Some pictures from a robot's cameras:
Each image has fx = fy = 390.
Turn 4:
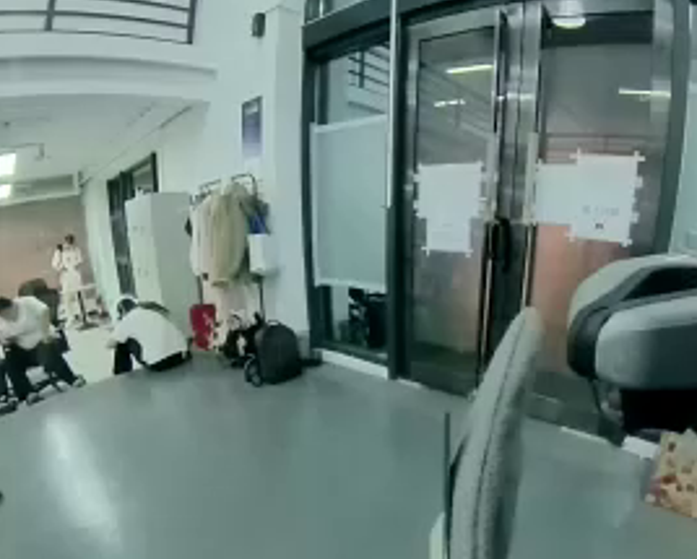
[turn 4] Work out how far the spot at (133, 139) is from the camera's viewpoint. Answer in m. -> about 5.27 m
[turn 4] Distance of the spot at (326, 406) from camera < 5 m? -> yes
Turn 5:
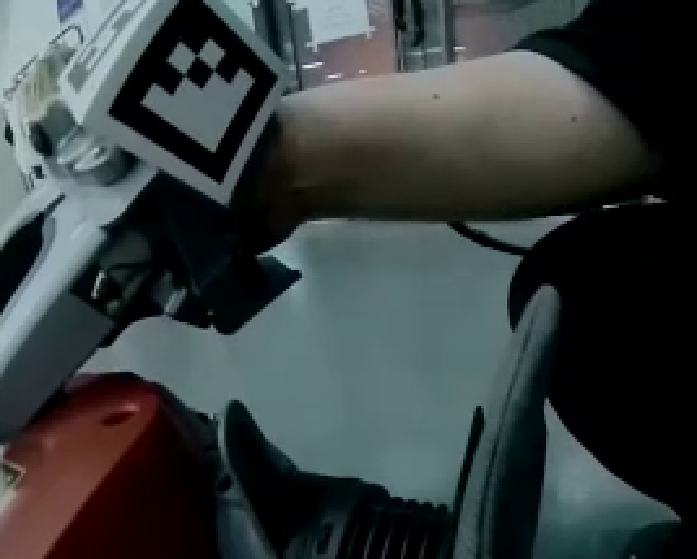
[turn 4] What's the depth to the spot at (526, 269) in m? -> about 2.17 m
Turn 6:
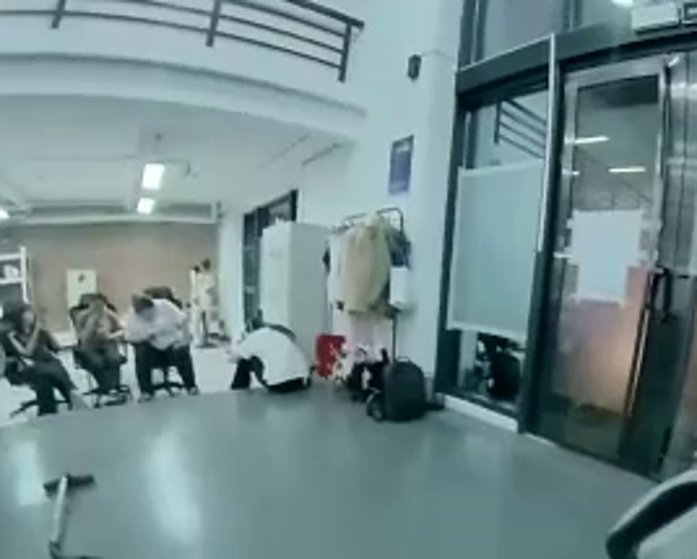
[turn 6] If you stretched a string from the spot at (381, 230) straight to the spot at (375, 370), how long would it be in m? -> about 1.10 m
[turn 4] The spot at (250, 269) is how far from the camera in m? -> about 3.06 m
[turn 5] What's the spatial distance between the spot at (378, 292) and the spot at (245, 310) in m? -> about 1.15 m
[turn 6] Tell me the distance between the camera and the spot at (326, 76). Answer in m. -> about 4.03 m
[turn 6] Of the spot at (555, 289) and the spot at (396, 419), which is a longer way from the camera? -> the spot at (396, 419)
